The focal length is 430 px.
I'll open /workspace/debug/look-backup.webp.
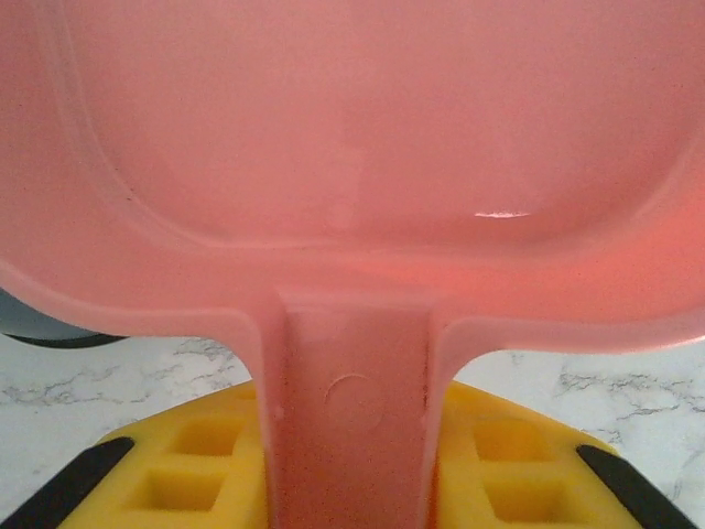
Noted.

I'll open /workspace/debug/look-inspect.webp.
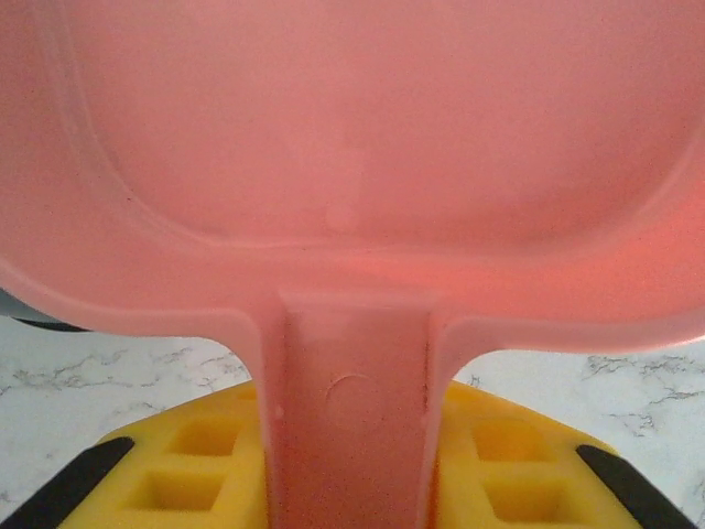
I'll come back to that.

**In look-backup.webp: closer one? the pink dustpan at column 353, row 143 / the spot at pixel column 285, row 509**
The spot at pixel column 285, row 509

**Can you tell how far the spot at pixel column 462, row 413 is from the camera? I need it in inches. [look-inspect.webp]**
Around 3 inches

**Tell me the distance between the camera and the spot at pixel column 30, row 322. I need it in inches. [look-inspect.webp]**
Around 12 inches

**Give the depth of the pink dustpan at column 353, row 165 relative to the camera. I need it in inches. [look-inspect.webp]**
Around 3 inches

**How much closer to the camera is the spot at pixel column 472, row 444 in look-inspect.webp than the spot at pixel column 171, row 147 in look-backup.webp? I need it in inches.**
1 inch

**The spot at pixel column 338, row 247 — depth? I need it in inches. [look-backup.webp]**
Around 4 inches

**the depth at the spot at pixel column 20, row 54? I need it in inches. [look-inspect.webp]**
Around 3 inches

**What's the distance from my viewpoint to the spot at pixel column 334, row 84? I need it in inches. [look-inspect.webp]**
Around 3 inches

